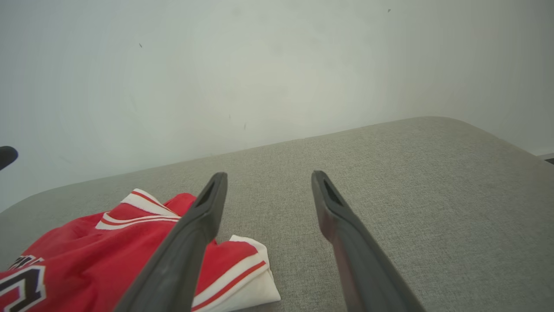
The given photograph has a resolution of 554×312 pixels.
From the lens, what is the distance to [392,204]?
222mm

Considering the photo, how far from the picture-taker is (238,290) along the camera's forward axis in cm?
15.3

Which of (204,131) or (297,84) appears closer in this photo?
(297,84)

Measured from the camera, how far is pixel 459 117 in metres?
0.520

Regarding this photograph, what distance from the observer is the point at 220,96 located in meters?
0.503

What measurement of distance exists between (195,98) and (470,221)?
1.731 feet

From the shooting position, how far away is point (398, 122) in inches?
15.98

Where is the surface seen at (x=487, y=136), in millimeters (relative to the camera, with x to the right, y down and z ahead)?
(321, -31, 312)

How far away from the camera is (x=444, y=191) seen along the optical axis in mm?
224

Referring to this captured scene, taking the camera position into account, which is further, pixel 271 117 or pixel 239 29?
pixel 271 117

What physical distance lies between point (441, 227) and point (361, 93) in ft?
1.243

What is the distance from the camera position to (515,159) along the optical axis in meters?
0.249

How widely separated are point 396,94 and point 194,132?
503 millimetres

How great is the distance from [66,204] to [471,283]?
55.0cm

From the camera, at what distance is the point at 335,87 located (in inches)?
19.46

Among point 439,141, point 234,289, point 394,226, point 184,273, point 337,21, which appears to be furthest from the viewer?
point 337,21

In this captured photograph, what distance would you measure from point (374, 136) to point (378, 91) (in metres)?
0.198

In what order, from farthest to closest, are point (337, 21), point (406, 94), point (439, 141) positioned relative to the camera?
point (406, 94), point (337, 21), point (439, 141)

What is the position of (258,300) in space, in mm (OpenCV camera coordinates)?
(-14, 110, 160)

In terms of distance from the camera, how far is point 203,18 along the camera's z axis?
0.431 meters

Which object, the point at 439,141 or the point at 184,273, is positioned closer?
the point at 184,273

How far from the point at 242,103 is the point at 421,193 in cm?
40.8

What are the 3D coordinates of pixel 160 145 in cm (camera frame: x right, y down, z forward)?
(-31.1, -2.7, 55.9)
